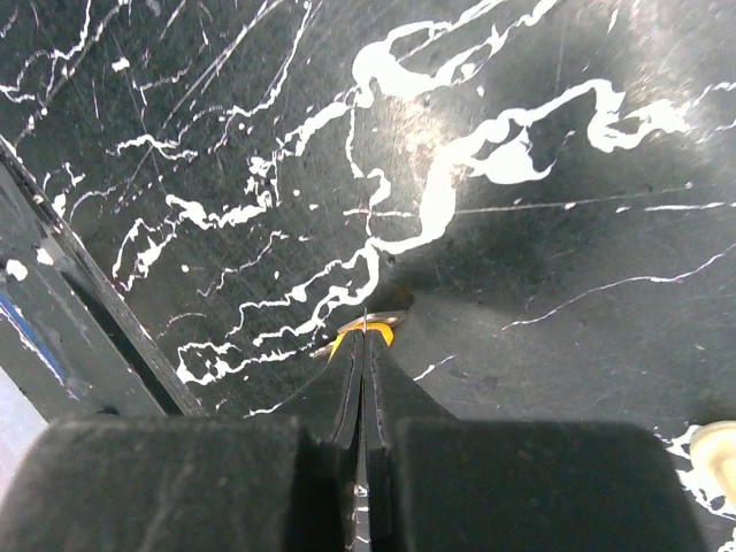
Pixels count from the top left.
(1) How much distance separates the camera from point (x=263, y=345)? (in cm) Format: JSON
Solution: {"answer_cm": 21.0}
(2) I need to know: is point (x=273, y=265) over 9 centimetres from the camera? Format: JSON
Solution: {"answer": true}
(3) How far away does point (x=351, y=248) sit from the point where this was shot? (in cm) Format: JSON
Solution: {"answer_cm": 17.2}
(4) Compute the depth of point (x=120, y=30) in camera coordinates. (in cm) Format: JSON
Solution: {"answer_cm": 17.0}
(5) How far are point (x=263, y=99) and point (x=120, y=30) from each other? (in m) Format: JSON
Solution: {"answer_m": 0.066}
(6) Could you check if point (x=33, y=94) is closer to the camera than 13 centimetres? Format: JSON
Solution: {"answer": false}
